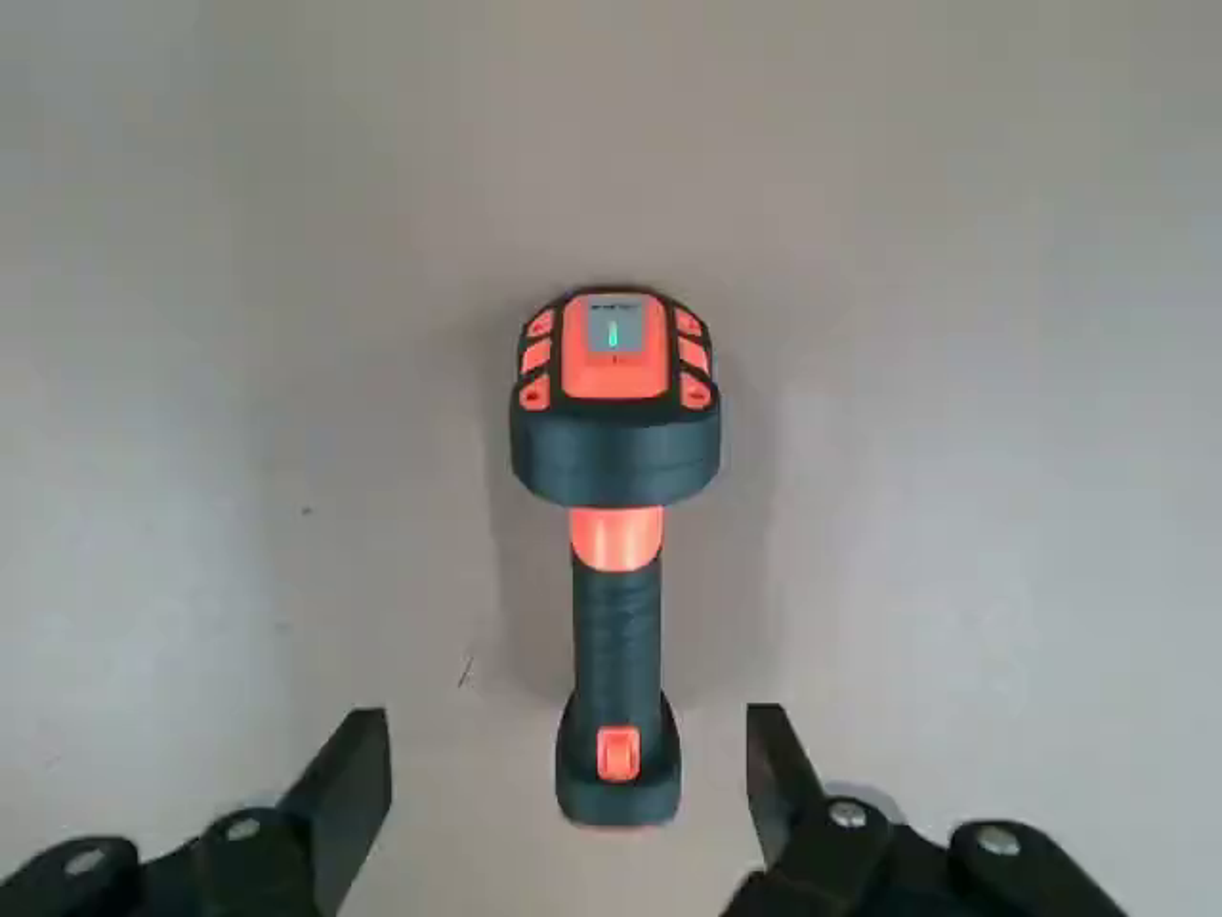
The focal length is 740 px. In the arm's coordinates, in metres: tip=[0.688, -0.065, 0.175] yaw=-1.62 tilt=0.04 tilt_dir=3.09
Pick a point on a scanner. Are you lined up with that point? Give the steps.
Scanner: at (613, 553)
Going straight down, the gripper lands at: (588, 584)
Gap right in the picture ≈ 0.008 m
Gap up in the picture ≈ 0.011 m
Picture right, in the arm's axes = (cos(yaw), sin(yaw)) = (cos(-1.62), sin(-1.62)) = (-0.049, -0.999)
Picture up, in the arm's axes = (-sin(yaw), cos(yaw)) = (0.999, -0.049)
Move = gap right · picture right + gap up · picture up = 0.008 · (-0.049, -0.999) + 0.011 · (0.999, -0.049) = (0.011, -0.009) m
Target = tip + move = (0.688, -0.065) + (0.011, -0.009) = (0.699, -0.074) m
Length of the move = √(0.011² + (-0.009)²) = 0.014 m
Lined up (within 0.02 m)? 0.014 < 0.02, so yes
